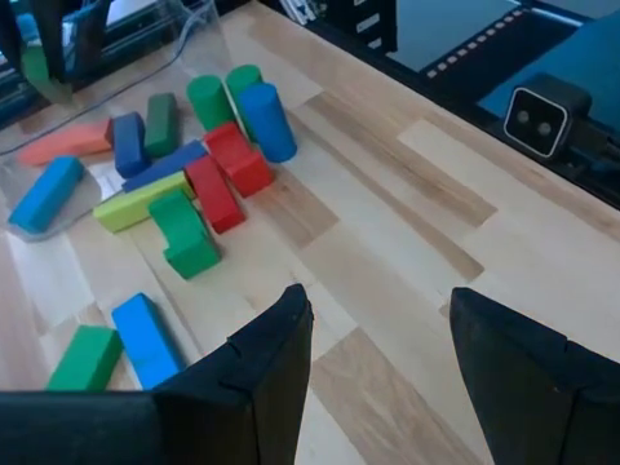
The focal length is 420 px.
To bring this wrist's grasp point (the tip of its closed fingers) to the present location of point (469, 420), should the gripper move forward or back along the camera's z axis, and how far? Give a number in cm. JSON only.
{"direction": "forward", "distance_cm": 10.8}

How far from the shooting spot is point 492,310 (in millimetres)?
86

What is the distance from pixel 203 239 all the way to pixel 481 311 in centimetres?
24.0

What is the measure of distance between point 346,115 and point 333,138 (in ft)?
0.10

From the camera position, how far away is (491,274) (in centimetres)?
26.1

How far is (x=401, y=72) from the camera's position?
40.0 cm

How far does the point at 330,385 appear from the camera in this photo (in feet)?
0.80

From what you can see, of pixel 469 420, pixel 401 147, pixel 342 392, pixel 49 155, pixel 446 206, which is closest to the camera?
pixel 469 420

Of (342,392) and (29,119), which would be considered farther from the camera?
(29,119)

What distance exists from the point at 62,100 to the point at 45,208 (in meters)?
0.09

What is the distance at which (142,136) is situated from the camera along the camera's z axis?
404 mm

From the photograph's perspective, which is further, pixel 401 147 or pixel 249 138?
pixel 249 138

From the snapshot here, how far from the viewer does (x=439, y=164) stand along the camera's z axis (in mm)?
323

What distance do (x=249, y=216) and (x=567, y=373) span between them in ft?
0.95

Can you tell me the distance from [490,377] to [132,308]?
0.858ft

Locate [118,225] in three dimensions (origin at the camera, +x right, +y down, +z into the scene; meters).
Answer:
(-0.154, -0.006, 0.350)

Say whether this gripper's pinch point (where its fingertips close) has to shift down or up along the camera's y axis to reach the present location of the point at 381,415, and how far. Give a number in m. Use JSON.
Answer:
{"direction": "down", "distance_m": 0.082}

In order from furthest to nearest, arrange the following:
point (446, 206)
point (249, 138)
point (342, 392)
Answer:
point (249, 138)
point (446, 206)
point (342, 392)

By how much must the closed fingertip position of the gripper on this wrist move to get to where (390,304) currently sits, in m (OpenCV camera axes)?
(0.034, 0.026, 0.158)

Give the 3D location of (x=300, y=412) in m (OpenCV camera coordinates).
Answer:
(-0.002, 0.039, 0.090)

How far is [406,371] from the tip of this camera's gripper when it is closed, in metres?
0.15

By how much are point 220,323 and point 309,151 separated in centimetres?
16.4

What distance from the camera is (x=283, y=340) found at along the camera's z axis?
0.08 metres

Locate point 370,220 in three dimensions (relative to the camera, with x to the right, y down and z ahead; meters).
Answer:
(0.045, -0.009, 0.307)

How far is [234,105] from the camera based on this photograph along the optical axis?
1.265 feet

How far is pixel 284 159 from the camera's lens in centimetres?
36.1

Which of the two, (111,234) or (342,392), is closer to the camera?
(342,392)
